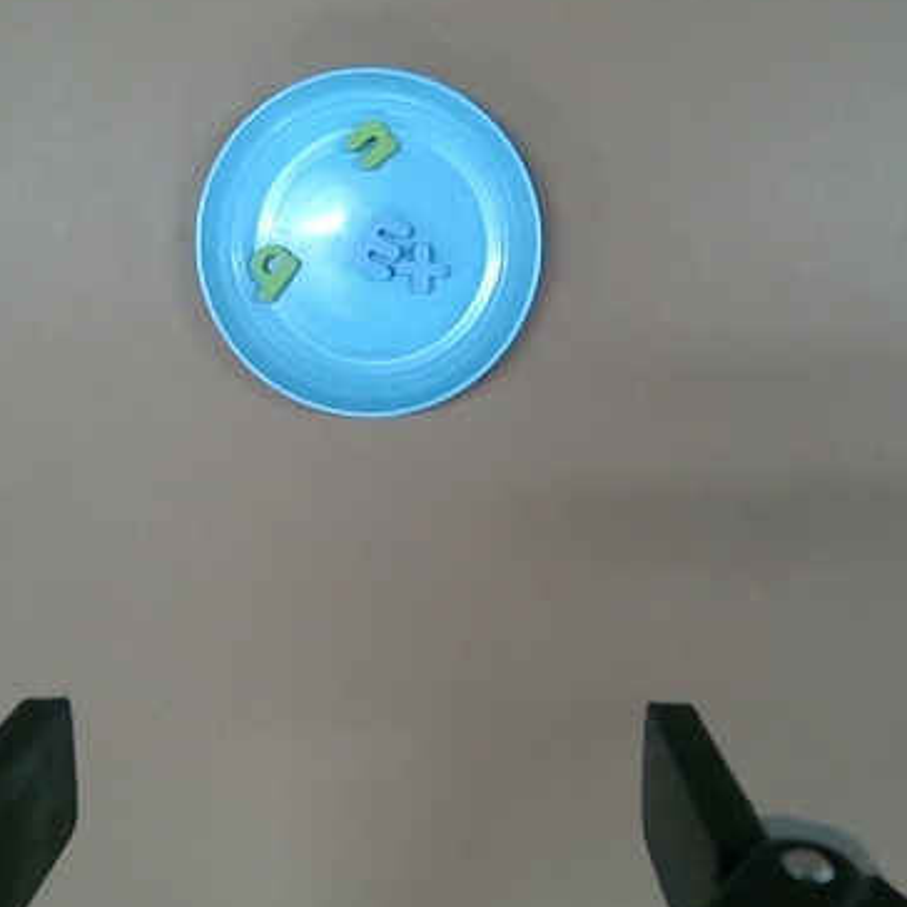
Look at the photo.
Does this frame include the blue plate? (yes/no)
yes
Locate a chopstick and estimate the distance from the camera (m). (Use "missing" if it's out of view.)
missing
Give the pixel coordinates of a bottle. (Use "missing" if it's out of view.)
missing
